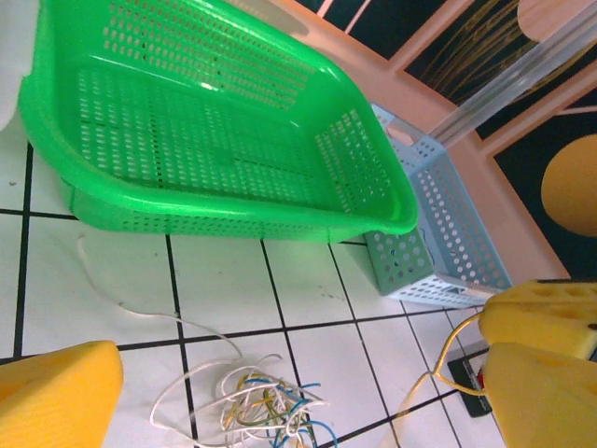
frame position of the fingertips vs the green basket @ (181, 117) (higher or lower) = lower
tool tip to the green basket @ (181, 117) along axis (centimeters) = 33.6
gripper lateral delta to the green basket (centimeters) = 12.7 to the left
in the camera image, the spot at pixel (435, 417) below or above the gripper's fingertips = below
